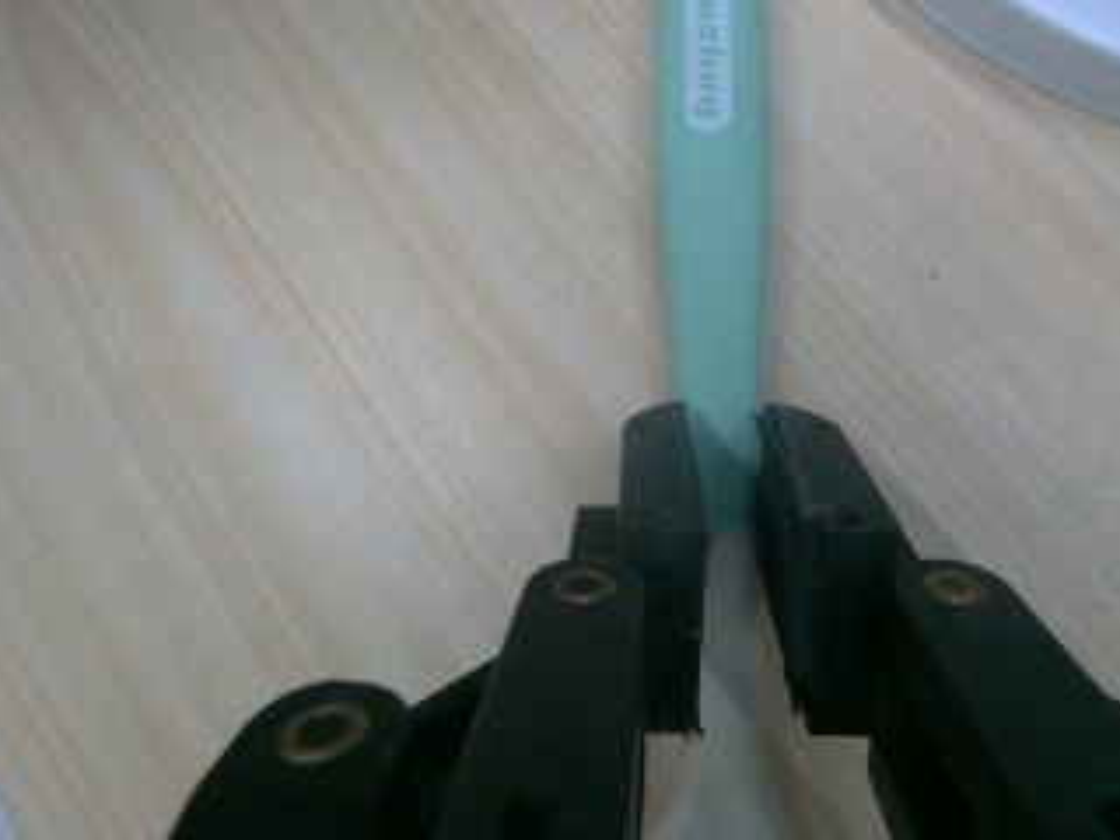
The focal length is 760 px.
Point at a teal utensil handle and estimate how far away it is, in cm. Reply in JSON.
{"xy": [722, 274], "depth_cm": 9.5}
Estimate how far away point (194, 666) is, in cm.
11.6
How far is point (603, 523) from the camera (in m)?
0.086
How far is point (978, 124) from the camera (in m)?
0.124
